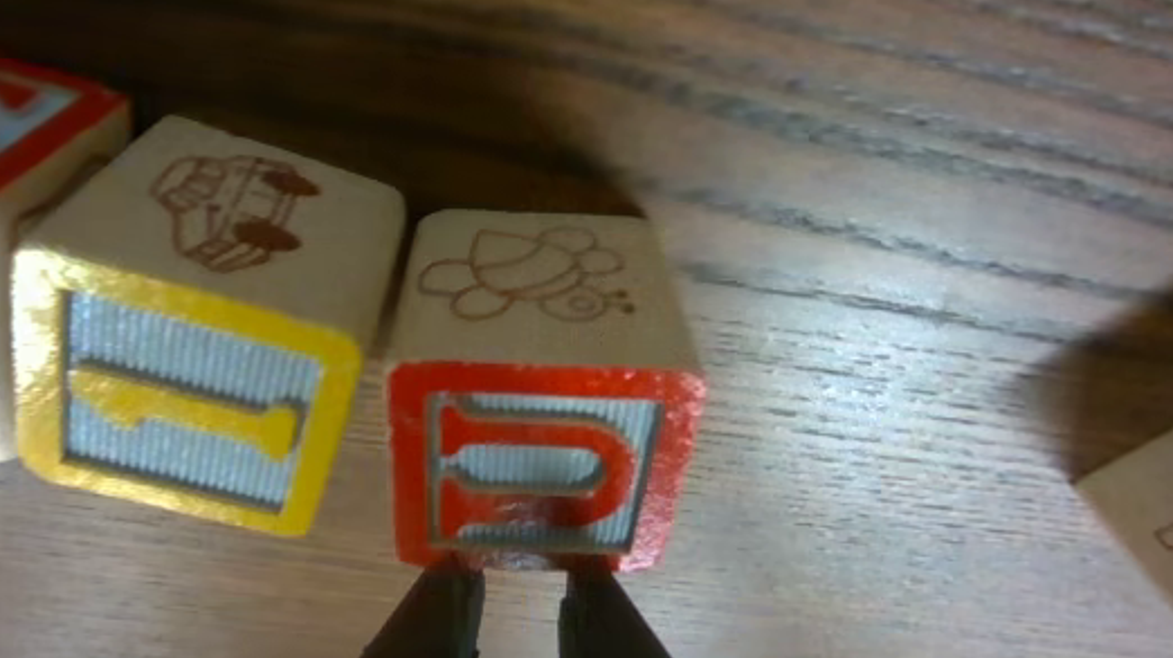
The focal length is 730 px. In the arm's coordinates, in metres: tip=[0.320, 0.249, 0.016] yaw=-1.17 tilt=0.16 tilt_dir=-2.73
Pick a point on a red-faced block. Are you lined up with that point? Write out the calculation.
Red-faced block: pixel (544, 465)
Going straight down, the gripper lands at: (514, 451)
Error right in the picture ≈ 0.003 m
Error up in the picture ≈ 0.027 m
Picture right, in the arm's axes = (cos(yaw), sin(yaw)) = (cos(-1.17), sin(-1.17)) = (0.390, -0.921)
Picture up, in the arm's axes = (-sin(yaw), cos(yaw)) = (0.921, 0.390)
Move = error right × picture right + error up × picture up = 0.003 × (0.390, -0.921) + 0.027 × (0.921, 0.390) = (0.026, 0.008) m
New position = tip + move = (0.320, 0.249) + (0.026, 0.008) = (0.346, 0.257) m
Distance to move = √(0.026² + 0.008²) = 0.027 m
Lined up (within 0.02 m)? 0.027 ≥ 0.02, so no
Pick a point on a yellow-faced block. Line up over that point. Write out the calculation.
Yellow-faced block: pixel (210, 342)
Going straight down, the gripper lands at: (514, 451)
Error right in the picture ≈ -0.027 m
Error up in the picture ≈ 0.043 m
Picture right, in the arm's axes = (cos(yaw), sin(yaw)) = (cos(-1.17), sin(-1.17)) = (0.390, -0.921)
Picture up, in the arm's axes = (-sin(yaw), cos(yaw)) = (0.921, 0.390)
Move = error right × picture right + error up × picture up = -0.027 × (0.390, -0.921) + 0.043 × (0.921, 0.390) = (0.029, 0.042) m
New position = tip + move = (0.320, 0.249) + (0.029, 0.042) = (0.349, 0.291) m
Distance to move = √(0.029² + 0.042²) = 0.051 m
Lined up to begin with (within 0.02 m)? 0.051 ≥ 0.02, so no
